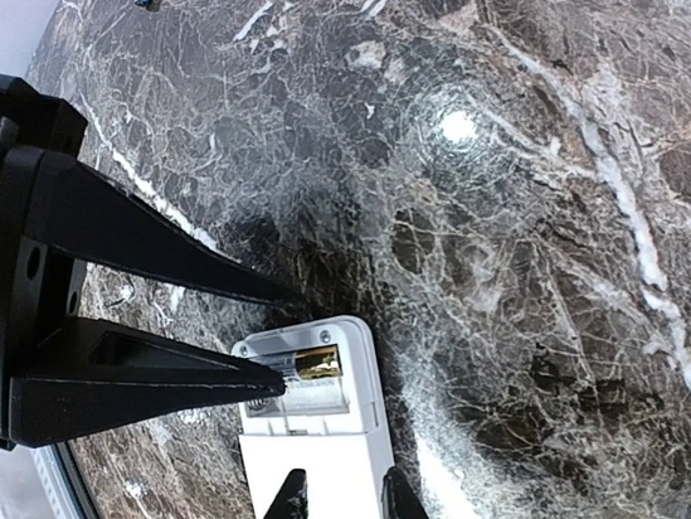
In this image, is pixel [52, 336] over 57 mm away from the camera? yep
Find the distance between pixel [286, 98] and pixel [517, 483]. I need it in millimeters. 159 mm
Pixel [645, 412] is how far from pixel [638, 420] in millimeters? 3 mm
Tell me the distance between the camera and pixel [517, 483]. I need it in millimeters. 108 mm
From the camera's point of view, which is nearer: pixel [638, 420] or pixel [286, 98]? pixel [638, 420]
What is the depth value of pixel [645, 412] in millimeters? 91 mm
Along the viewing direction, how far away is pixel [298, 490] in millimeters? 80 mm
